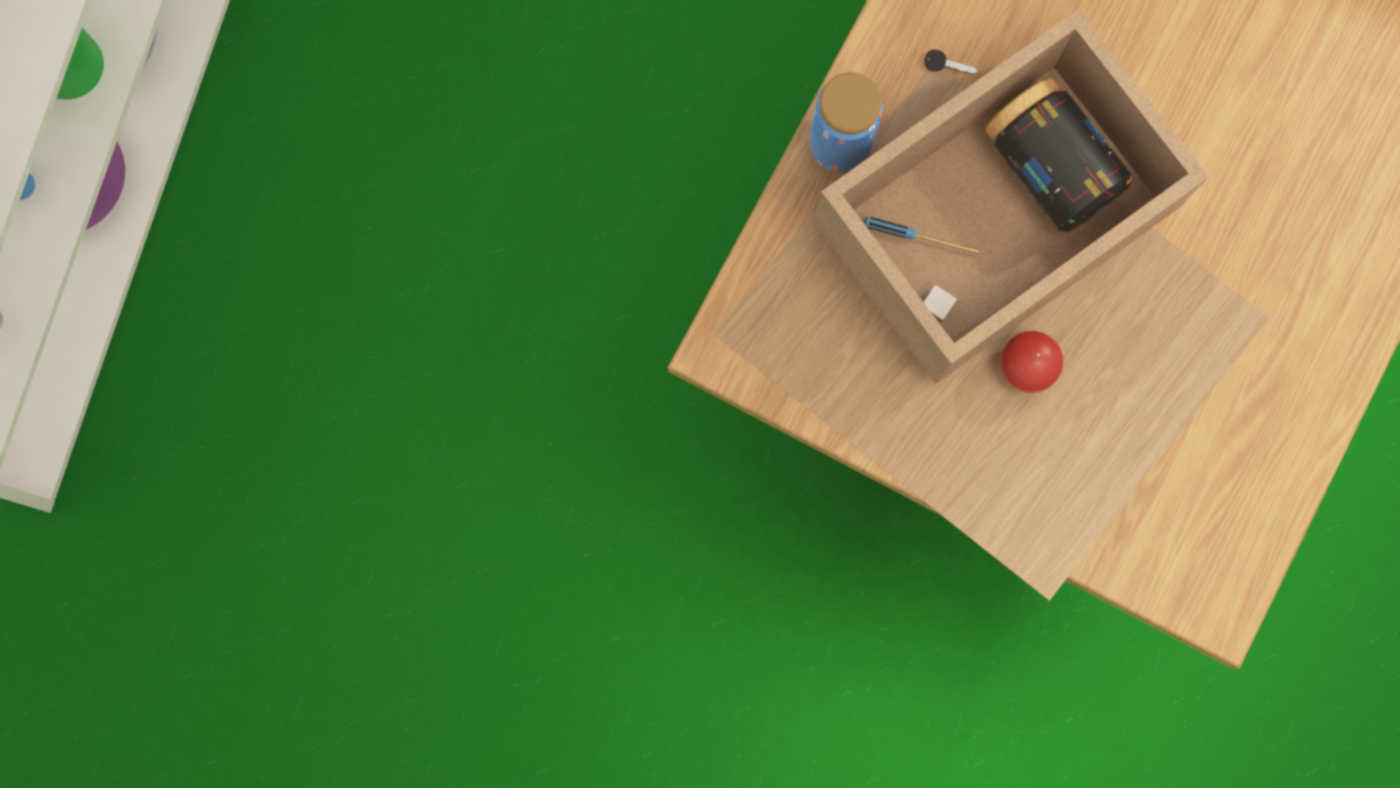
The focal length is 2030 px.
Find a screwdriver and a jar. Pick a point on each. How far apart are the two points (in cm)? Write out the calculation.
Screwdriver: at (904, 232), depth ≈ 198.6 cm
Jar: at (845, 121), depth ≈ 187.3 cm
Difference in the image plane ≈ 11.4 cm
Depth difference = 198.6 - 187.3 = 11.3 cm
Distance = sqrt(difference in the image plane^2 + depth difference^2) = sqrt(11.4^2 + 11.3^2) = 16.1 cm
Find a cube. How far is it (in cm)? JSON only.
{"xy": [939, 303], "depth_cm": 196.2}
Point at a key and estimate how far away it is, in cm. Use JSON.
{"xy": [942, 62], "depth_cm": 202.4}
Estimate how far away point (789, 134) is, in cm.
283.3
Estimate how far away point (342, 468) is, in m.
2.761
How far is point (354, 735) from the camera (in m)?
2.706
